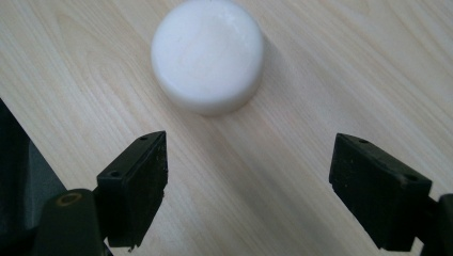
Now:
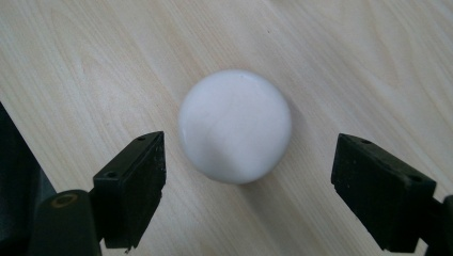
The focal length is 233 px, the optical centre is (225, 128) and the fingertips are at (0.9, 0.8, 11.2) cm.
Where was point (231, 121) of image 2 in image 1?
[203, 43]
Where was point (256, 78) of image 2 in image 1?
[224, 1]
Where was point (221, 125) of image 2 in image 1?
[194, 47]
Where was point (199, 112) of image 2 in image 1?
[171, 38]
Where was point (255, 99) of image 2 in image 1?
[225, 20]
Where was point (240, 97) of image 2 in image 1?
[210, 20]
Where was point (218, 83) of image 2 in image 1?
[187, 10]
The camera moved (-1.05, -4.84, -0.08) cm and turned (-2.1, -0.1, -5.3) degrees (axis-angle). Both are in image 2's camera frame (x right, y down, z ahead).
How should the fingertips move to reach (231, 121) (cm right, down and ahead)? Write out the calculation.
Same point in image 1: (203, 43)
Lens distortion: small
Without the rotation = (203, 43) rotated by (2.1, 0.1, 5.3) degrees = (212, 32)
Disparity in y = 32 - 121 = -89 px
Pixels from centre = 32 - 128 = -96 px
Depth = (focal length * move down - pixels from centre * move ahead) / disparity = (233 * (-4.84) - (-96) * (-0.08)) / (-89) = (-1127.72 - 7.68) / (-89) = -1135.4 / (-89) = 12.8 cm
Right of the camera = (x - centre x) * depth / focal length = (231 - 225) * 12.8 / 233 = 0.3 cm
Down from the camera = (y - centre y) * depth / focal length = (121 - 128) * 12.8 / 233 = -0.4 cm
Offset = (right, down, depth) - fingertips = (0.3, -0.4, 12.8) - (0.9, 0.8, 11.2) = (-0.6, -1.2, 1.6) cm
Would closing now pinch that exact spot? no
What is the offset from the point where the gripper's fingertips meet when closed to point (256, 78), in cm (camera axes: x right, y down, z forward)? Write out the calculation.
Same point in image 1: (224, 1)
Lens distortion: small
Without the rotation = (224, 1) rotated by (2.1, 0.1, 5.3) degrees = (237, -10)
Disparity in y = -10 - 78 = -88 px
Pixels from centre = -10 - 128 = -138 px
Depth = (focal length * move down - pixels from centre * move ahead) / disparity = (233 * (-4.84) - (-138) * (-0.08)) / (-88) = (-1127.72 - 11.04) / (-88) = -1138.76 / (-88) = 12.9 cm
Right of the camera = (x - centre x) * depth / focal length = (256 - 225) * 12.9 / 233 = 1.7 cm
Down from the camera = (y - centre y) * depth / focal length = (78 - 128) * 12.9 / 233 = -2.8 cm
Offset = (right, down, depth) - fingertips = (1.7, -2.8, 12.9) - (0.9, 0.8, 11.2) = (0.8, -3.6, 1.7) cm
Would closing now pinch that exact spot? no
